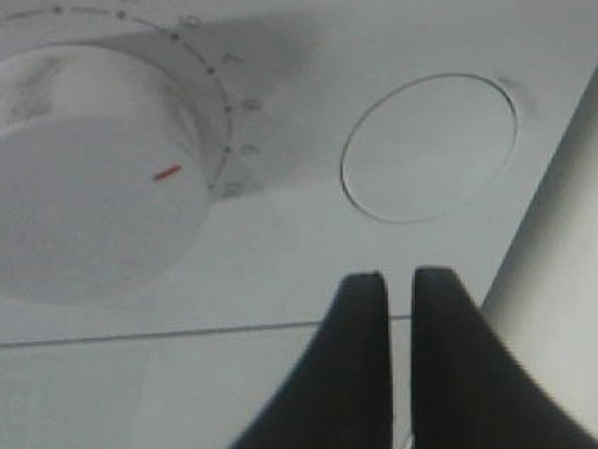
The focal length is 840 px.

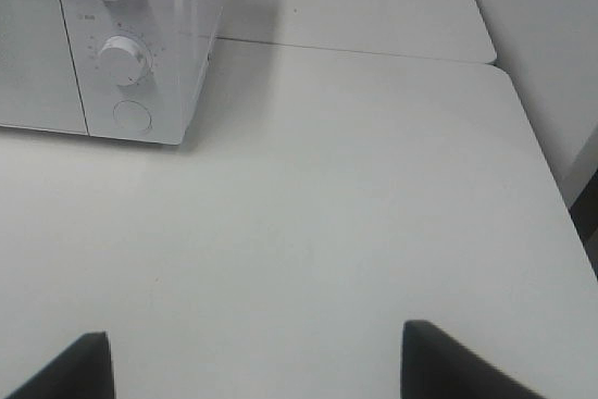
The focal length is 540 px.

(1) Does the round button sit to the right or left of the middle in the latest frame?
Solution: left
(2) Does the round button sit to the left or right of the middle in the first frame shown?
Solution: right
